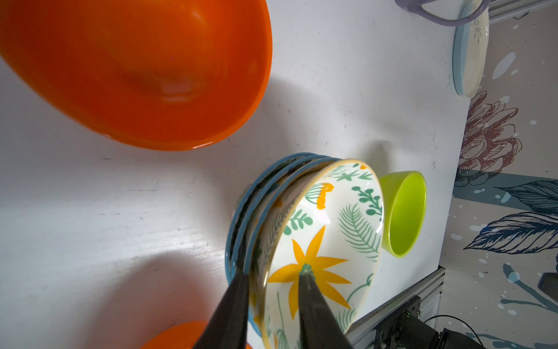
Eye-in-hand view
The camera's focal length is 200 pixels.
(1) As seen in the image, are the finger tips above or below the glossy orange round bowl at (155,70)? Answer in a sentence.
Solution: In the image, the finger tips are below the glossy orange round bowl at (155,70).
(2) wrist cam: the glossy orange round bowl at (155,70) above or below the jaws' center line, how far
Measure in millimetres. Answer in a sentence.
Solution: Go 85 mm up.
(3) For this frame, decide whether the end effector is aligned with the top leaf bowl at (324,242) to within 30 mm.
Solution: no
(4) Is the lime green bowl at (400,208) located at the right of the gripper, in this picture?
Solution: yes
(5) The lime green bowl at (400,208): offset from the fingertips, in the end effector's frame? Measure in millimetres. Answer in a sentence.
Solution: It's 191 mm right, 97 mm down and 181 mm forward in the gripper's frame.
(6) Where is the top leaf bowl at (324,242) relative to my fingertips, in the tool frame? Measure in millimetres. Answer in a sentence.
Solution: In the tool frame, the offset from the fingertips to the top leaf bowl at (324,242) is 43 mm right, 43 mm down and 65 mm forward.
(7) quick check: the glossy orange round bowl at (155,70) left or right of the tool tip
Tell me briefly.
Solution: Confirmed: left.
